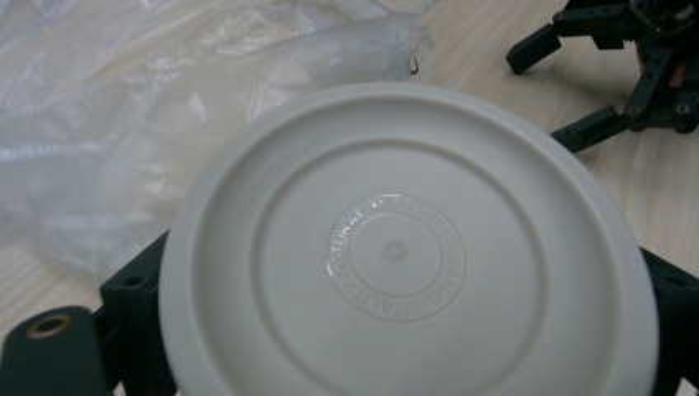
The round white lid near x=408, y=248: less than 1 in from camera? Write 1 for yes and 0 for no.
0
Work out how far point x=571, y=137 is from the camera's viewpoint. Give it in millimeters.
235 mm
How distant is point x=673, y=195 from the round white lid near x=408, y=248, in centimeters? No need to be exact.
26 cm
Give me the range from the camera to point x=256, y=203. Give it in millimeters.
78 mm
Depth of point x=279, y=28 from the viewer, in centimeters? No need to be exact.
33 cm
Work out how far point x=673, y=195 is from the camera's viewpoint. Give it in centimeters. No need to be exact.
24 cm
